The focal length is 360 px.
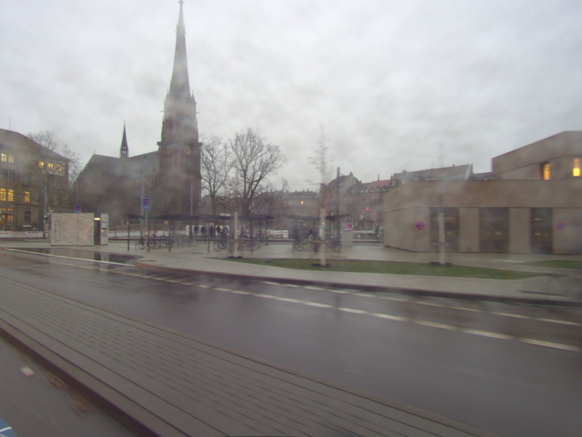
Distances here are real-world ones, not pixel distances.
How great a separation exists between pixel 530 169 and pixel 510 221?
19.9 feet

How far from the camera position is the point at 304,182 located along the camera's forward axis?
15.1 m

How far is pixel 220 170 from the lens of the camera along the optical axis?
246 feet

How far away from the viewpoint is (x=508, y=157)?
1197 inches

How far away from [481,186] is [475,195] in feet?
2.00

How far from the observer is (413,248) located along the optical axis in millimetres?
24340

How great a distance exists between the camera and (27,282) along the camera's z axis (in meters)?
9.20

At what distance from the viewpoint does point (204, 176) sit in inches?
2766

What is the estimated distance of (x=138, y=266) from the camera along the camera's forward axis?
1462 centimetres

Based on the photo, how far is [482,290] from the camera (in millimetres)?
9137

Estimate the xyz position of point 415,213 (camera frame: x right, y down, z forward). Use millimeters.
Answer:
(7970, -301, 24168)

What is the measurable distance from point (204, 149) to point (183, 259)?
56.9m

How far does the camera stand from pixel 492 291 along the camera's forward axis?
9.03 m

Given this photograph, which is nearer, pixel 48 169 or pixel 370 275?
pixel 370 275

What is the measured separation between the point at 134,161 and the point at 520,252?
78.7 ft

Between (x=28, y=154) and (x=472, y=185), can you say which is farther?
(x=28, y=154)

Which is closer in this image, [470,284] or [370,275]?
[470,284]

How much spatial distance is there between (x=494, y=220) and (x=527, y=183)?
288 cm

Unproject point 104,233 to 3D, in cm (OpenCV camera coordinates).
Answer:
(-1687, 137, 3162)

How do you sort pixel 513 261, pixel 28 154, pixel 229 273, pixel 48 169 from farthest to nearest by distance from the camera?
1. pixel 48 169
2. pixel 28 154
3. pixel 513 261
4. pixel 229 273

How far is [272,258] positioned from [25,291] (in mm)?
15228

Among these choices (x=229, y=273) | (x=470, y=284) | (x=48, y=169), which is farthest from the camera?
(x=48, y=169)

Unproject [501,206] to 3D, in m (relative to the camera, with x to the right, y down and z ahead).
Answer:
(13.20, -0.73, 24.10)
